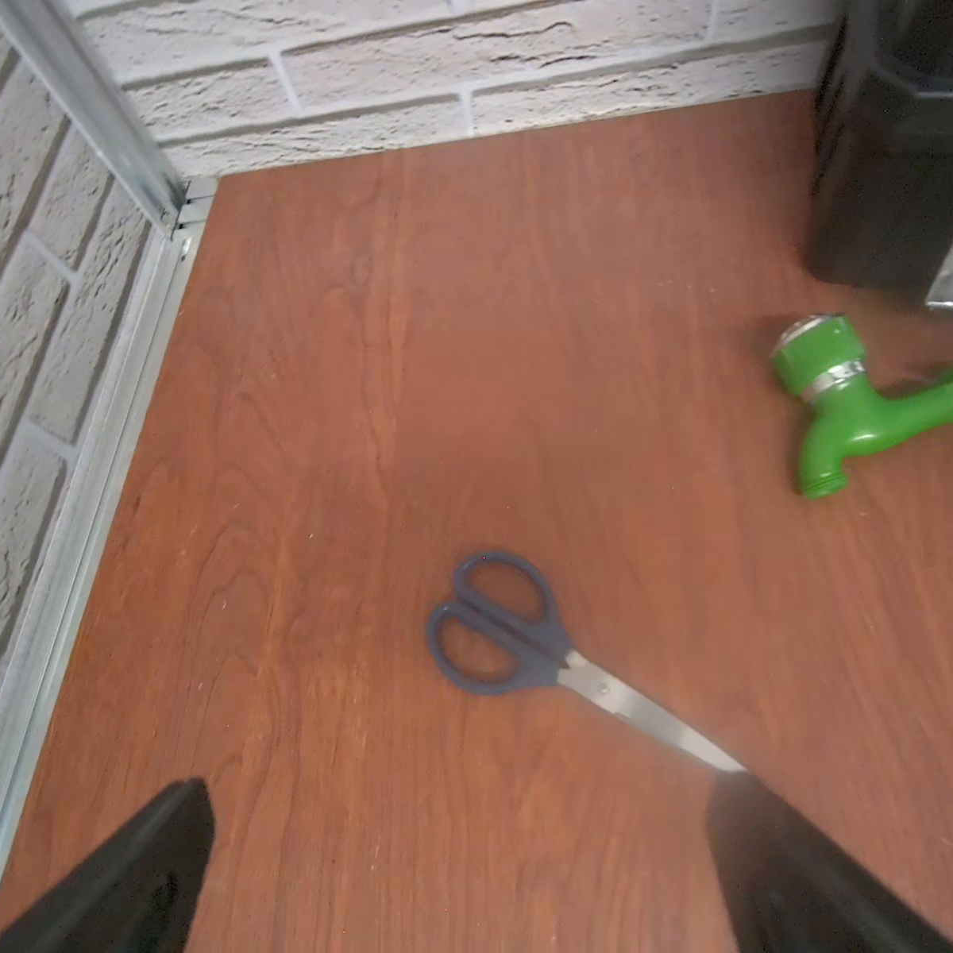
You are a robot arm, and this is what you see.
the move, not forward, that aims the claw at the toolbox at <935, 124>?
A: 0.20 meters right, then 0.12 meters up
B: 0.20 meters left, then 0.12 meters up
C: 0.20 meters right, then 0.12 meters down
D: 0.20 meters left, then 0.12 meters down
A

how far is the toolbox at <935, 124> in front of gripper along the direction its pointing
A: 0.20 meters
B: 0.09 meters
C: 0.44 meters
D: 0.97 meters
A

